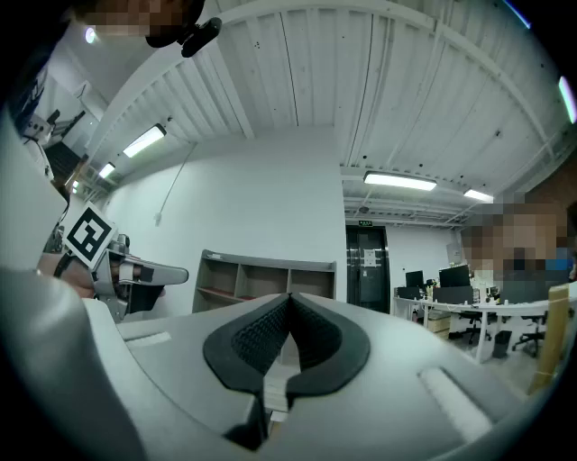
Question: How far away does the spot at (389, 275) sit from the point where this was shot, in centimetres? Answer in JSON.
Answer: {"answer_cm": 302.3}

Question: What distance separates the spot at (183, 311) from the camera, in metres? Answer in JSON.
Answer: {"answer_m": 0.814}

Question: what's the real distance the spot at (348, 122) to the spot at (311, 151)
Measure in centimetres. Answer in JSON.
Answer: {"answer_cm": 72.7}

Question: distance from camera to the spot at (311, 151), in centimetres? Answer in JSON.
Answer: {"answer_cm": 123.1}

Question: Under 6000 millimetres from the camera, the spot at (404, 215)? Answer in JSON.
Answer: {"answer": true}

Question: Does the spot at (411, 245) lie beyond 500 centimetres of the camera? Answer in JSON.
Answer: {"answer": false}

